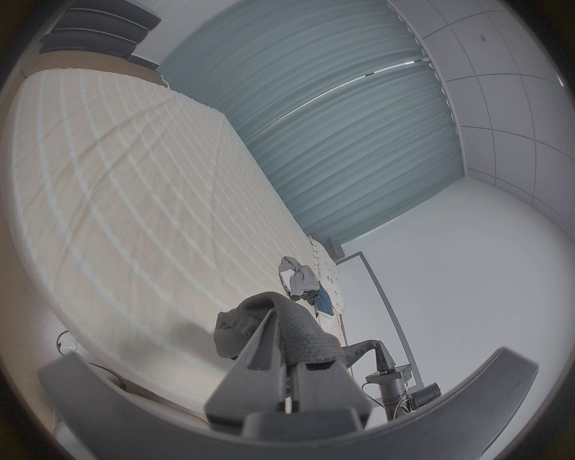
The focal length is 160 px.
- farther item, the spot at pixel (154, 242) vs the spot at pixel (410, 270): The spot at pixel (410, 270).
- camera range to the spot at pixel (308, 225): 6.3 feet.
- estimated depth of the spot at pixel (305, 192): 5.6 feet.
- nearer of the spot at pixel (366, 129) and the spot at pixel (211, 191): The spot at pixel (211, 191).
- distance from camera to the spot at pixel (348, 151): 4.8 feet.
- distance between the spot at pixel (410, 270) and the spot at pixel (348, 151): 4.4 feet.
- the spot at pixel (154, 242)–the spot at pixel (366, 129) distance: 6.2 feet.
